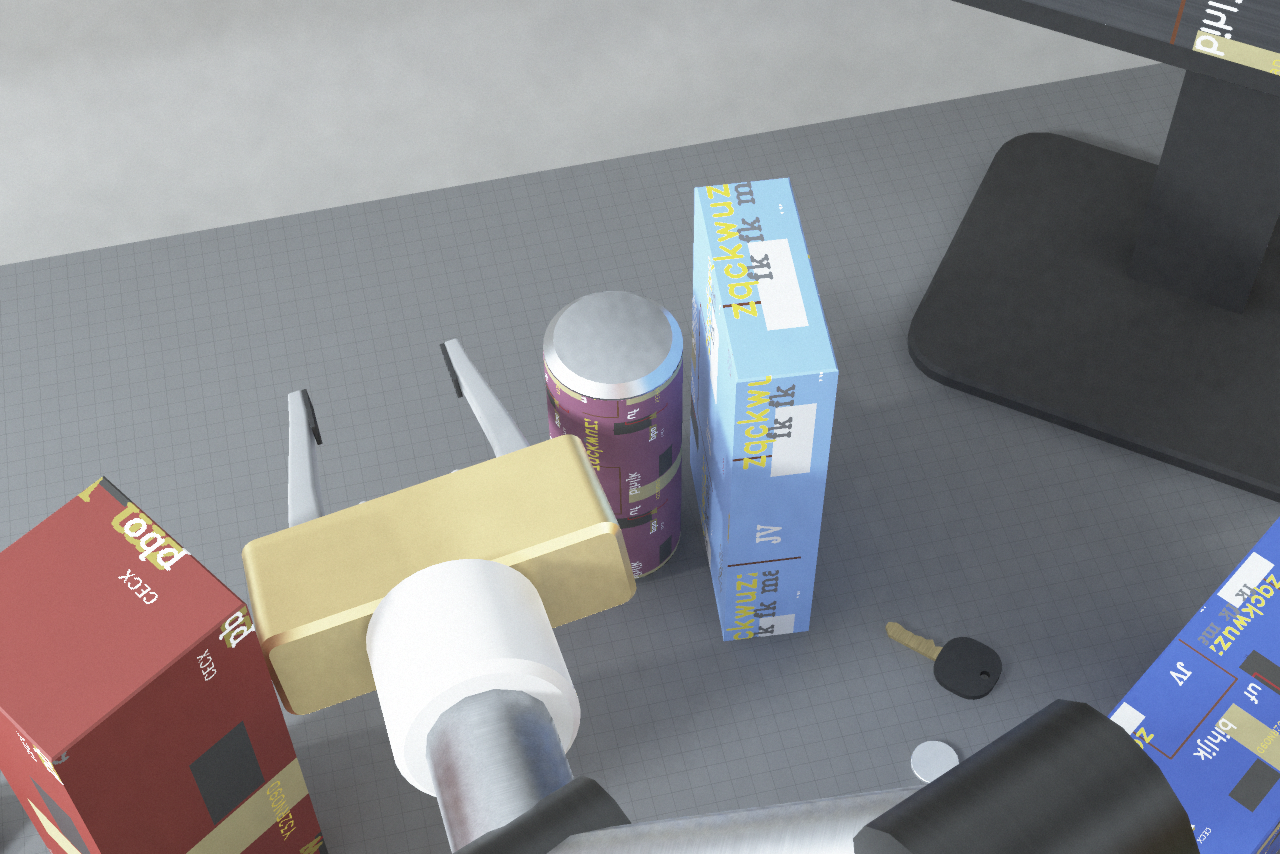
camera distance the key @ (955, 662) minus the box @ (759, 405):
11.7 cm
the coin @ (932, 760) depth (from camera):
76.5 cm
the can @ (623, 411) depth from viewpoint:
72.0 cm
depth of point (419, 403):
87.8 cm
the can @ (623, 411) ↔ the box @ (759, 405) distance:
6.7 cm
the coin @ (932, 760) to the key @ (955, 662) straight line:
4.6 cm
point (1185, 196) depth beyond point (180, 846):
22.1 cm
